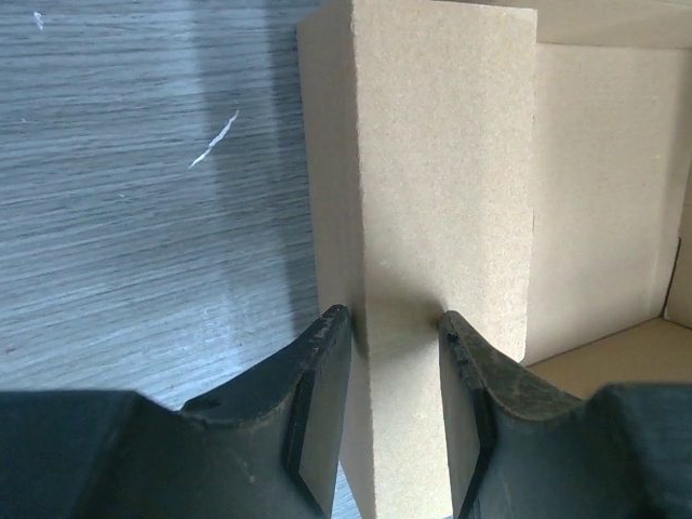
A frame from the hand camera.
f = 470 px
Query: Give me the side offset to the cardboard located at (417, 91), measured from the fingertips.
Result: Right: 0.3 inches
Query: Please find the distance between the box located at (544, 146) and the gripper's fingertips.
Result: 5.4 inches
